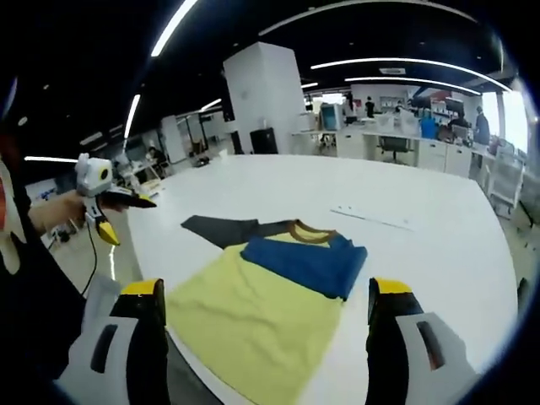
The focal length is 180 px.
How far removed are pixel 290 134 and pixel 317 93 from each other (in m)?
3.779

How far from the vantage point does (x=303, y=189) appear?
2.452 ft

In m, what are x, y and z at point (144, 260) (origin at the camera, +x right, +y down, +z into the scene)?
(-0.425, 0.199, 0.495)

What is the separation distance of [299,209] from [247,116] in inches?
118.32

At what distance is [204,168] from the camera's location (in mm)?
1562

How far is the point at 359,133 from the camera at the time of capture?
78.04 inches

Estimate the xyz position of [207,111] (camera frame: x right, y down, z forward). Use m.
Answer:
(-2.144, -3.294, 5.602)

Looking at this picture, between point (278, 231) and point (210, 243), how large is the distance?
216mm

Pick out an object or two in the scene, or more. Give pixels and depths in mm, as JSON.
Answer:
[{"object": "collar", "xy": [310, 229], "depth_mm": 490}, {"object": "shirt", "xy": [253, 316], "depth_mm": 287}, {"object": "blue sleeve", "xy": [308, 263], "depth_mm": 381}, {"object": "white pillar", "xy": [263, 97], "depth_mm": 2655}, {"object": "grey sleeve", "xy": [221, 229], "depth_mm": 592}]

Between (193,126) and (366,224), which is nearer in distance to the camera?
(366,224)

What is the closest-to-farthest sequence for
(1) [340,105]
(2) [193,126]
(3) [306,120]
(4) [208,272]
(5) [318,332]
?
(5) [318,332]
(4) [208,272]
(1) [340,105]
(3) [306,120]
(2) [193,126]

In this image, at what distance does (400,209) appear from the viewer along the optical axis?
471mm

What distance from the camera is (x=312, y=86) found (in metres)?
5.432

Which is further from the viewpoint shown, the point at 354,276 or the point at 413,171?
the point at 413,171

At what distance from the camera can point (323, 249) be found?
1.346 feet

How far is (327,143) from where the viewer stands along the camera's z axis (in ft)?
13.009

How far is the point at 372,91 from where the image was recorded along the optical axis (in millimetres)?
4941

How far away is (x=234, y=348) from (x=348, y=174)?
828 mm
